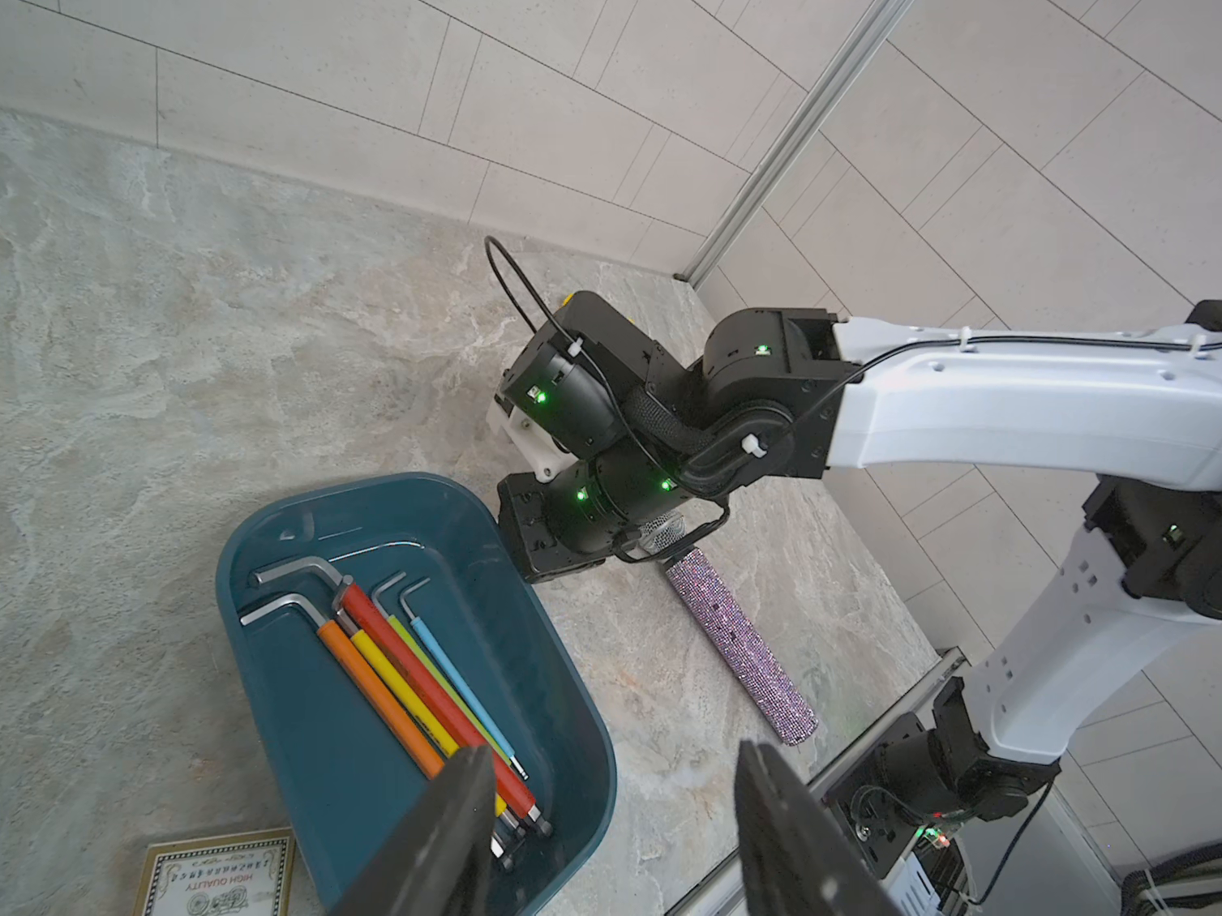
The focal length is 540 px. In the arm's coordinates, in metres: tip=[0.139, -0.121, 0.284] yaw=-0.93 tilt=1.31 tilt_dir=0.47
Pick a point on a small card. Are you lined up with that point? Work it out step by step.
Small card: at (206, 877)
Going straight down, the gripper lands: below the image
Offset right in the image: about -0.057 m
Offset up in the image: about 0.014 m
Image right, in the arm's axes = (cos(yaw), sin(yaw)) = (cos(-0.93), sin(-0.93)) = (0.598, -0.802)
Image up, in the arm's axes = (-sin(yaw), cos(yaw)) = (0.802, 0.598)
Move = offset right * image right + offset up * image up = -0.057 * (0.598, -0.802) + 0.014 * (0.802, 0.598) = (-0.023, 0.054) m
Target = tip + move = (0.139, -0.121) + (-0.023, 0.054) = (0.116, -0.067) m
Distance to move = sqrt((-0.023)^2 + 0.054^2) = 0.059 m
Lined up (within 0.02 m)? 0.059 >= 0.02, so no
